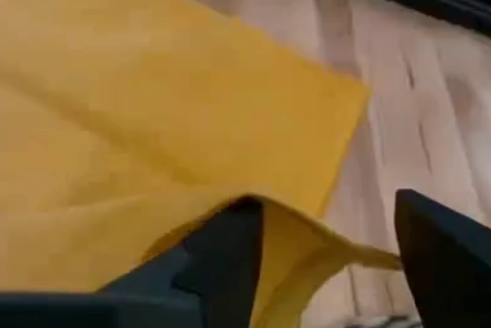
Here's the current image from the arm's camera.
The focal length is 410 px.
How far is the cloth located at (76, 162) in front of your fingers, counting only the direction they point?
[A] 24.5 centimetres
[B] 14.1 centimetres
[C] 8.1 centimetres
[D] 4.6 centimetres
C
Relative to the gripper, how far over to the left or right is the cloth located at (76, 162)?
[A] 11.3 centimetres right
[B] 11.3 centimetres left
B
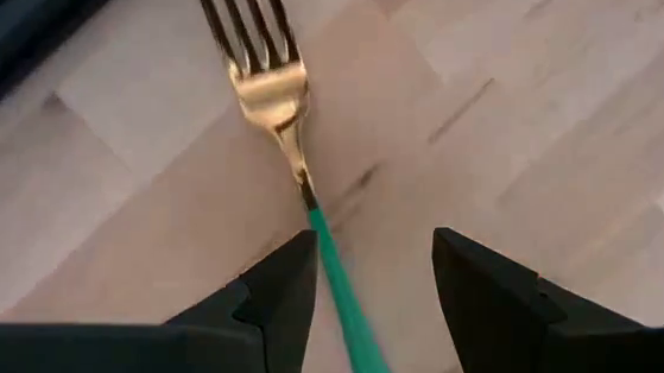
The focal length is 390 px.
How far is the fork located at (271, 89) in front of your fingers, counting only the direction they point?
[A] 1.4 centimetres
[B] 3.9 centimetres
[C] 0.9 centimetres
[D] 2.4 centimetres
B
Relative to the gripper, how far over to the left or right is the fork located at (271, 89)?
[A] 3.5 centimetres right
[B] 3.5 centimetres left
B
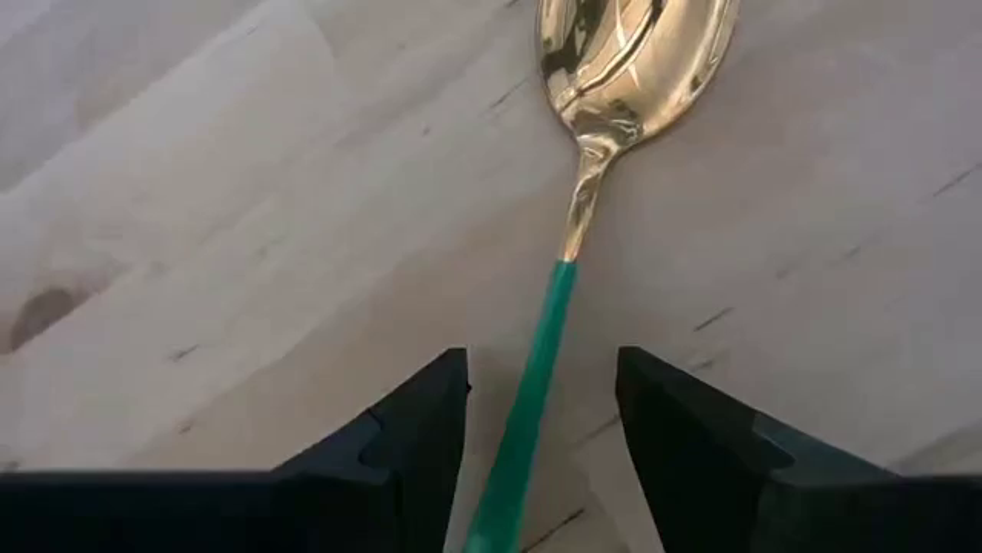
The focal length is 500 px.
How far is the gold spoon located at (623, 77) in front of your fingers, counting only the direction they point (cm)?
2.3 centimetres.
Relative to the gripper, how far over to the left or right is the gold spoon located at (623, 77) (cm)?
1.8 centimetres right.
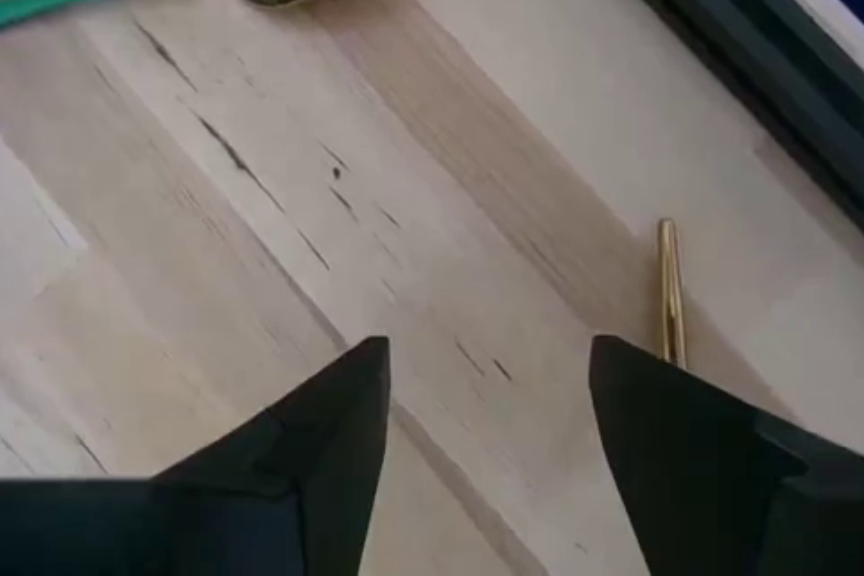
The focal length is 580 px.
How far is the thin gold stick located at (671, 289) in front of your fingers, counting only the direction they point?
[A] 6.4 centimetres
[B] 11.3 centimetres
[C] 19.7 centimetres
A
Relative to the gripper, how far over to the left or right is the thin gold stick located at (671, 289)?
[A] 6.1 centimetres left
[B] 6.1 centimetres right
B
